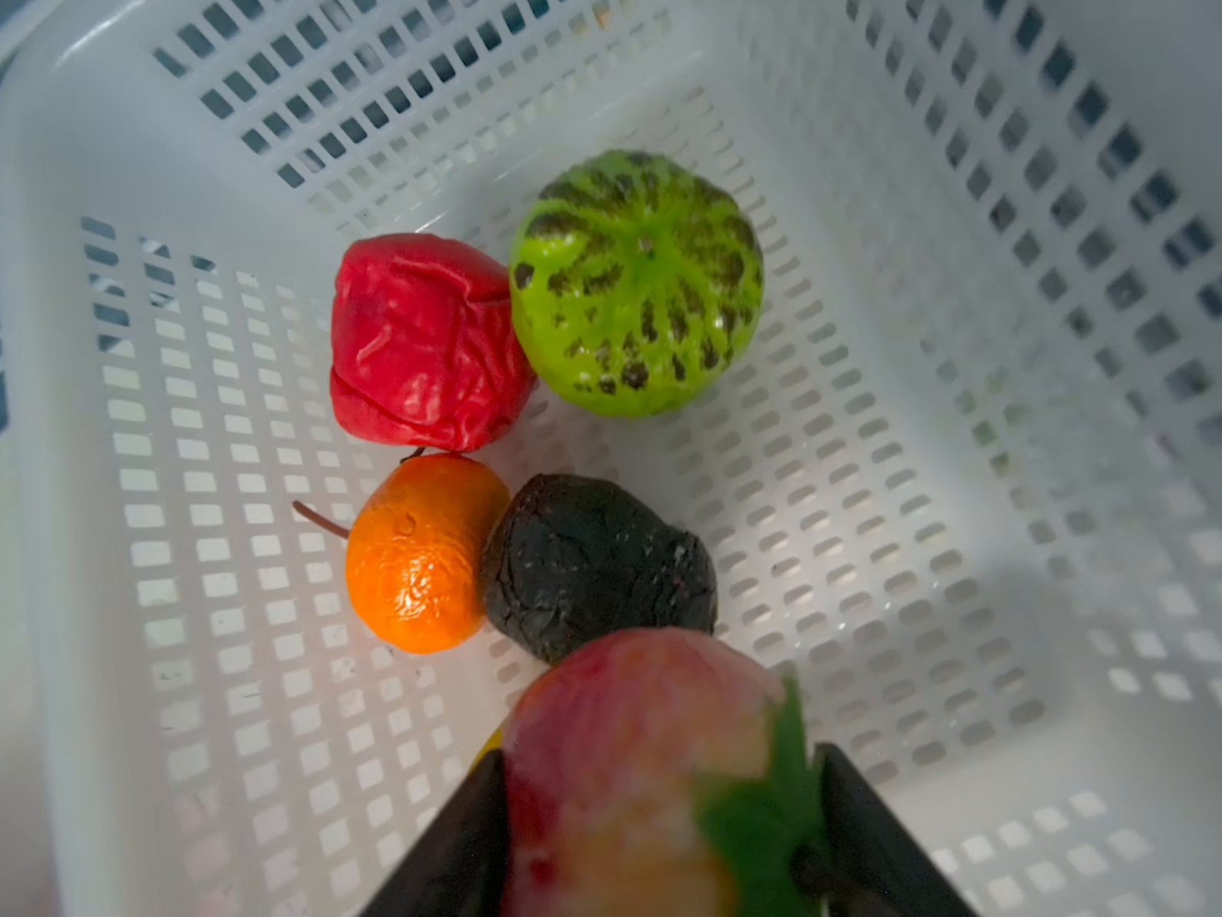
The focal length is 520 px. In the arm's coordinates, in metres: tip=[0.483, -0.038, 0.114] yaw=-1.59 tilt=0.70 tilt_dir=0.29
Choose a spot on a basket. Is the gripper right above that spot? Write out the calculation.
Basket: pixel (37, 395)
Spot straight below the gripper: (645, 764)
Gap right in the image ≈ -0.160 m
Gap up in the image ≈ 0.073 m
Image right, in the arm's axes = (cos(yaw), sin(yaw)) = (cos(-1.59), sin(-1.59)) = (-0.019, -1.000)
Image up, in the arm's axes = (-sin(yaw), cos(yaw)) = (1.000, -0.019)
Move = gap right · image right + gap up · image up = -0.160 · (-0.019, -1.000) + 0.073 · (1.000, -0.019) = (0.076, 0.159) m
New position = tip + move = (0.483, -0.038) + (0.076, 0.159) = (0.559, 0.121) m
Length of the move = √(0.076² + 0.159²) = 0.176 m
Lined up (within 0.02 m)? 0.176 ≥ 0.02, so no
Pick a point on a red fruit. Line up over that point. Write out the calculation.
Red fruit: pixel (422, 345)
Spot straight below the gripper: (645, 764)
Gap right in the image ≈ -0.078 m
Gap up in the image ≈ 0.095 m
Image right, in the arm's axes = (cos(yaw), sin(yaw)) = (cos(-1.59), sin(-1.59)) = (-0.019, -1.000)
Image up, in the arm's axes = (-sin(yaw), cos(yaw)) = (1.000, -0.019)
Move = gap right · image right + gap up · image up = -0.078 · (-0.019, -1.000) + 0.095 · (1.000, -0.019) = (0.096, 0.076) m
New position = tip + move = (0.483, -0.038) + (0.096, 0.076) = (0.579, 0.038) m
Length of the move = √(0.096² + 0.076²) = 0.122 m
Lined up already (within 0.02 m)? 0.122 ≥ 0.02, so no
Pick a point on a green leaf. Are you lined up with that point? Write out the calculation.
Green leaf: pixel (753, 818)
Spot straight below the gripper: (645, 764)
Gap right in the image ≈ 0.020 m
Gap up in the image ≈ 0.000 m
Image right, in the arm's axes = (cos(yaw), sin(yaw)) = (cos(-1.59), sin(-1.59)) = (-0.019, -1.000)
Image up, in the arm's axes = (-sin(yaw), cos(yaw)) = (1.000, -0.019)
Move = gap right · image right + gap up · image up = 0.020 · (-0.019, -1.000) + 0.000 · (1.000, -0.019) = (0.000, -0.020) m
New position = tip + move = (0.483, -0.038) + (0.000, -0.020) = (0.483, -0.058) m
Length of the move = √(0.000² + (-0.020)²) = 0.02000 m
Lined up (within 0.02 m)? 0.02000 ≥ 0.02, so no
